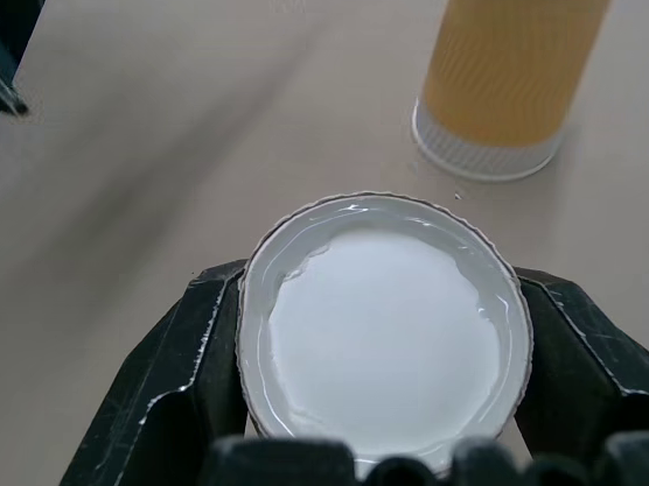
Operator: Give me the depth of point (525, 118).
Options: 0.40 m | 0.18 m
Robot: 0.18 m
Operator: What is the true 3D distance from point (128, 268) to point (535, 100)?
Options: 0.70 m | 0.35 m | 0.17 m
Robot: 0.17 m
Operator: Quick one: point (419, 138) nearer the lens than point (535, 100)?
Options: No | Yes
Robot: No
